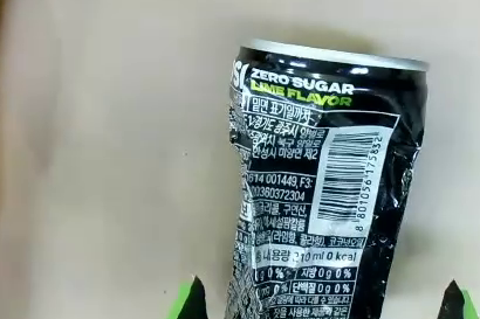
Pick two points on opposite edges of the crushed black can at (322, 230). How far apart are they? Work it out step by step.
Physical span ≈ 4.2 cm
Endpoints: (238, 225), (395, 235)
Apparent span = √((395 - 238)² + (235 - 225)²) = 157 px
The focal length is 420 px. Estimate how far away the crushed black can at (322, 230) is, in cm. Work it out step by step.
Distance = focal length × physical span / apparent span = 420 × 4.2 / 157 = 11.2 cm
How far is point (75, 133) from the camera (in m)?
0.14
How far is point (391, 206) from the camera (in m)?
0.11
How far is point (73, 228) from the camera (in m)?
0.15
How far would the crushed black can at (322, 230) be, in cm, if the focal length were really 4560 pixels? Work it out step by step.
Distance = focal length × physical span / apparent span = 4560 × 4.2 / 157 = 122.0 cm
